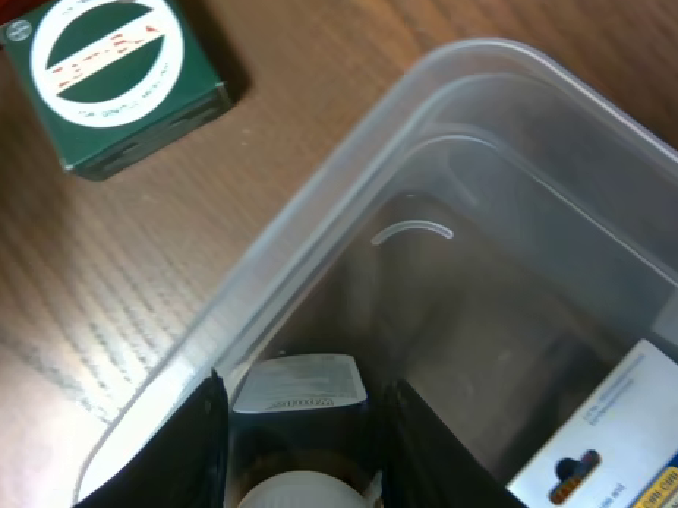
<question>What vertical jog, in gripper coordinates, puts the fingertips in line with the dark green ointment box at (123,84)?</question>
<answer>up: 5.3 cm</answer>
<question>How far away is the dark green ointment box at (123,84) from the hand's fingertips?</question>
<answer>13.3 cm</answer>
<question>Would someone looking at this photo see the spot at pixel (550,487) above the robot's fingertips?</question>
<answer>no</answer>
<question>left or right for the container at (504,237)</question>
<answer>right</answer>
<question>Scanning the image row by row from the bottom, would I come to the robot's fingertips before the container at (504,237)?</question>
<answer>yes</answer>
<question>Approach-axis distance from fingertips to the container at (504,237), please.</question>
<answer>9.7 cm</answer>
